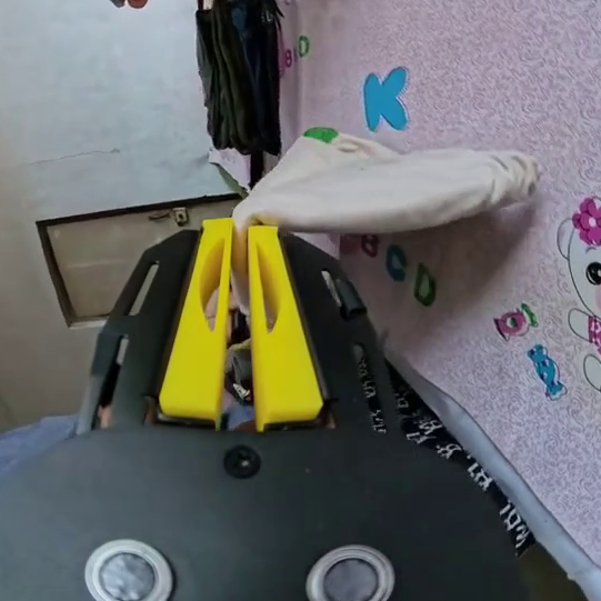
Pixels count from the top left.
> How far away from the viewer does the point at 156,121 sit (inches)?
Roughly 72.2 in from the viewpoint.
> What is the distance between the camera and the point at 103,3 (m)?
About 1.155 m.
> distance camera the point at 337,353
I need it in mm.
That's 78 mm.
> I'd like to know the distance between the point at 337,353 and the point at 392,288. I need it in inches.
I get 18.0 in.
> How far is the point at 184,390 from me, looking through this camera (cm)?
About 6.5 cm.
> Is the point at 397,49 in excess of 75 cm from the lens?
No.
